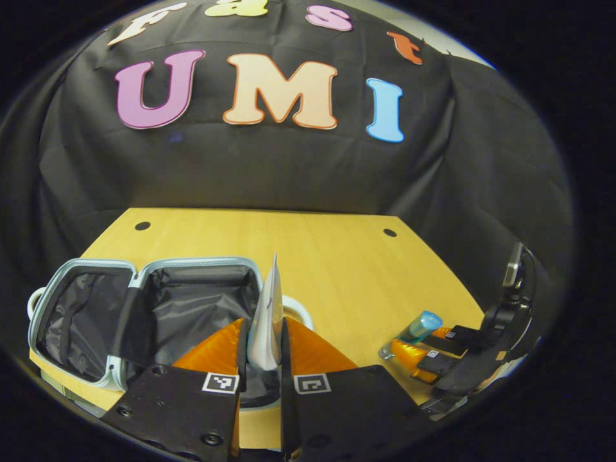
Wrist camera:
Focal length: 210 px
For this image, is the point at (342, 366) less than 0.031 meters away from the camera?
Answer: no
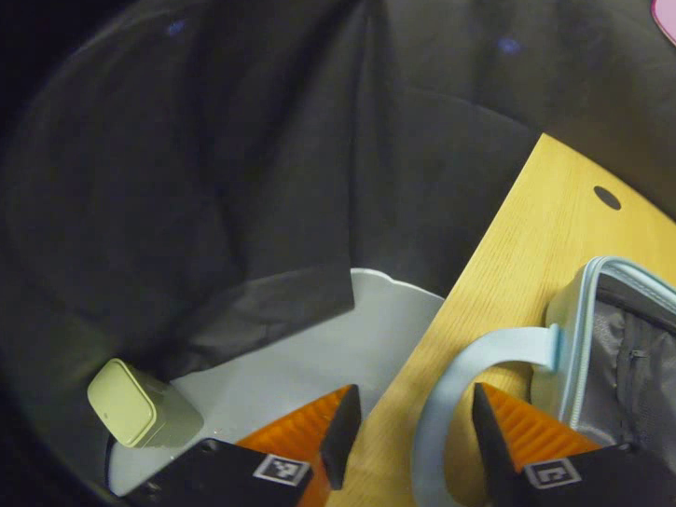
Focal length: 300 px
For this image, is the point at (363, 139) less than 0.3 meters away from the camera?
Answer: no
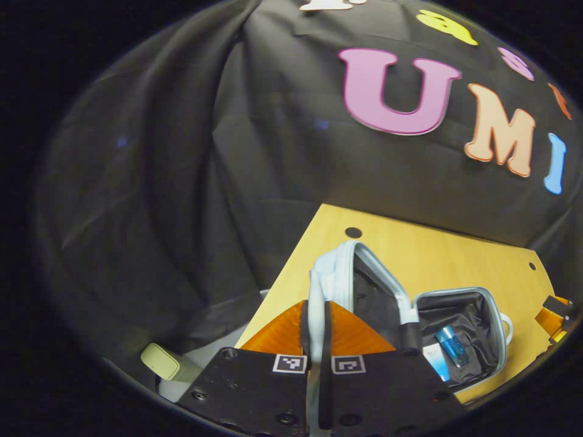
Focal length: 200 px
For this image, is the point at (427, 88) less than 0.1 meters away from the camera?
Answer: no
